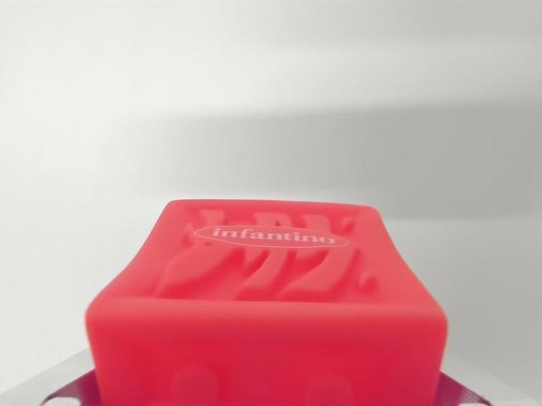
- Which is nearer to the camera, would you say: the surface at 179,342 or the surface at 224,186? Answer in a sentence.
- Out of the surface at 179,342 and the surface at 224,186, closest to the camera is the surface at 179,342.
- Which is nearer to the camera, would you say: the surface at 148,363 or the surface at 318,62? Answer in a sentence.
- Out of the surface at 148,363 and the surface at 318,62, closest to the camera is the surface at 148,363.
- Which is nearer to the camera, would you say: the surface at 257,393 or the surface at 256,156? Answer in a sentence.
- Out of the surface at 257,393 and the surface at 256,156, closest to the camera is the surface at 257,393.
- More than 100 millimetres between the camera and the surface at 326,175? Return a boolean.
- True
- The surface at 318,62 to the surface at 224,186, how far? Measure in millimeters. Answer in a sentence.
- The surface at 318,62 and the surface at 224,186 sit about 79 millimetres from each other.
